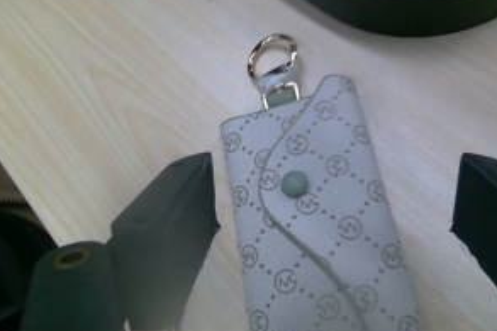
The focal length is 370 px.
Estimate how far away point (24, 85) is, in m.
0.221
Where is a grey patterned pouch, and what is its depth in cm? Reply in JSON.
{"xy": [331, 306], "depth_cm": 13.3}
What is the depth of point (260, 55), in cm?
19.6
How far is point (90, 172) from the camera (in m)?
0.194
